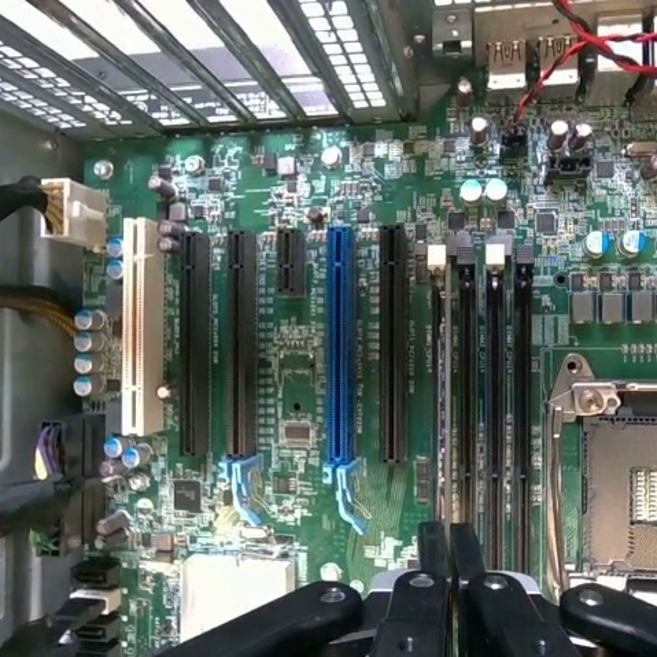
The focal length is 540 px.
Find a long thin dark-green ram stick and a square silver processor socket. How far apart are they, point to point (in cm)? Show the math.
Long thin dark-green ram stick: at (440, 412), depth: about 20.5 cm
Square silver processor socket: at (653, 494), depth: about 19.6 cm
Offset across the image: about 8.3 cm
Depth offset = 20.5 - 19.6 = 0.9 cm
Straight-line distance = sqrt(offset across the image^2 + depth offset^2) = sqrt(8.3^2 + 0.9^2) = 8.3 cm
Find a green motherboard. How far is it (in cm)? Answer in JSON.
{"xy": [295, 398], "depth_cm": 21.8}
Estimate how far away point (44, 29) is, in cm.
15.1
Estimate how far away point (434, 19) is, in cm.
17.9
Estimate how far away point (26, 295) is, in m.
0.206
